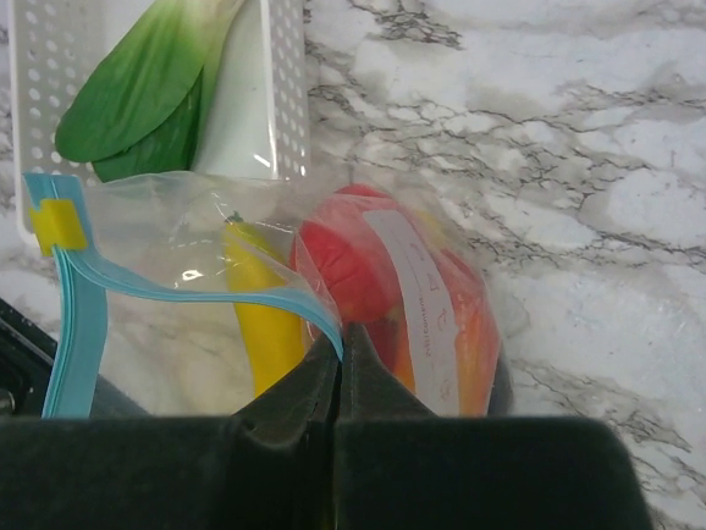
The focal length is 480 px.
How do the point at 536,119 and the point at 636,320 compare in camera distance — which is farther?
the point at 536,119

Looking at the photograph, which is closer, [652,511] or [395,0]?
[652,511]

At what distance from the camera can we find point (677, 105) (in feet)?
0.98

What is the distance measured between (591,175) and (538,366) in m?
0.13

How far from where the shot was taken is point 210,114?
15.81 inches

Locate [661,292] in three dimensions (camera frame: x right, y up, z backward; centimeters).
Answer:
(19.9, -1.8, -30.0)

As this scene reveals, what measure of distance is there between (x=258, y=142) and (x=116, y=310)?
0.20 meters

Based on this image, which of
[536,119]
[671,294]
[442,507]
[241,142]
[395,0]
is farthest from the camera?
[241,142]

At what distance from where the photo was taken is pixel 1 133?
0.47 meters

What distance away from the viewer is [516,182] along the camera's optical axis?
0.33 metres

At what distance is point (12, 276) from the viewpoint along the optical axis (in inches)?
18.22

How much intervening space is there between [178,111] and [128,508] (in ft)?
1.23

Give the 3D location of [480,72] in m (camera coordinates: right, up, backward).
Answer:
(0.091, 0.136, -0.337)

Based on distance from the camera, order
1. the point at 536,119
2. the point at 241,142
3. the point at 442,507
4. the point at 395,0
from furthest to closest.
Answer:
the point at 241,142 > the point at 395,0 > the point at 536,119 > the point at 442,507

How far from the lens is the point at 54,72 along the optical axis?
0.38 metres

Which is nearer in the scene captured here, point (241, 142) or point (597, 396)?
point (597, 396)

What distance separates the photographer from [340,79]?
368mm

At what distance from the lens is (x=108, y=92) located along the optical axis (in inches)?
13.98

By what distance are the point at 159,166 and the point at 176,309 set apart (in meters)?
0.12

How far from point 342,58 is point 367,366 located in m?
0.32

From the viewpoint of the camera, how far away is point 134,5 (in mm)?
424

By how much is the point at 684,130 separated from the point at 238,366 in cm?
36.0

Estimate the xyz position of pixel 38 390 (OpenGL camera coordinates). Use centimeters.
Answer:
(-29.3, -11.7, -44.9)
